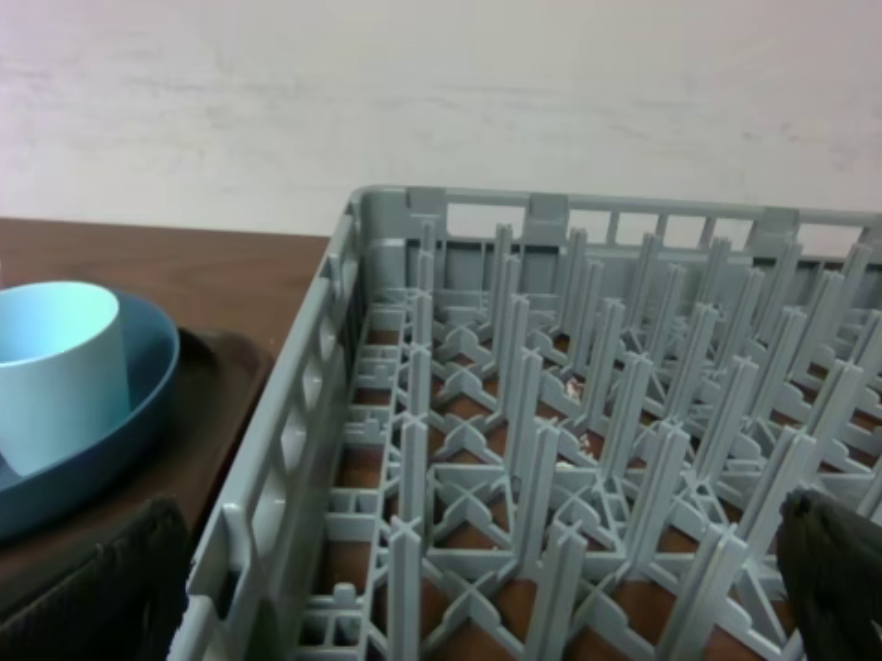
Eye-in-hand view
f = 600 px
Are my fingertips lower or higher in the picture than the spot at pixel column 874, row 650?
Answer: Higher.
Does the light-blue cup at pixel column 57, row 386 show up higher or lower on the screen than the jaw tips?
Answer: Higher.
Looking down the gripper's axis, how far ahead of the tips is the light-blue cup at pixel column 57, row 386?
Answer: 6.3 in.
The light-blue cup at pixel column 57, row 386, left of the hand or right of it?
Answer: Left.
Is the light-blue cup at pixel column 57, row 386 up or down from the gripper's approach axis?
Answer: Down.
